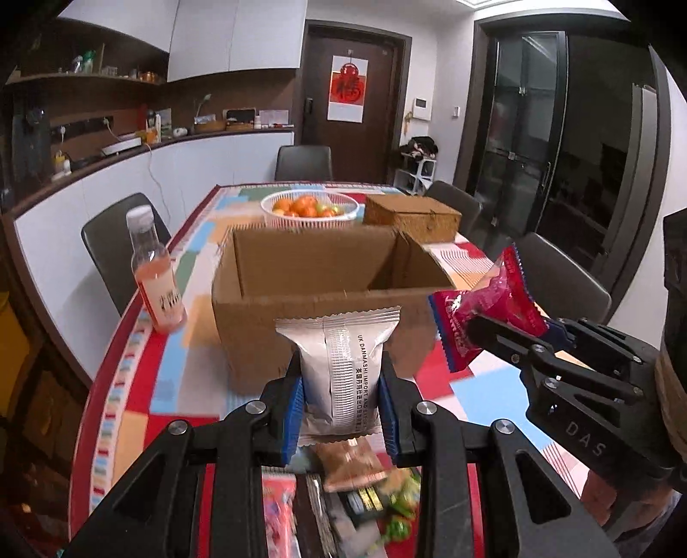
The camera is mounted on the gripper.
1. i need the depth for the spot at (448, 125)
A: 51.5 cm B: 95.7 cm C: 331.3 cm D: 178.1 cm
D
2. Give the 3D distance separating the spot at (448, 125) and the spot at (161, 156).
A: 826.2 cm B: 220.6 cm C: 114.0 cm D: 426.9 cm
B
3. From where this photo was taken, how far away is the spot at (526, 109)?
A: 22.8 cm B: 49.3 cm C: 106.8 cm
C
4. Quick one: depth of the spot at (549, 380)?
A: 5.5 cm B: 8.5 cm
B
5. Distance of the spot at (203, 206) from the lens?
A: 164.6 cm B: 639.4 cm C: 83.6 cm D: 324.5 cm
C
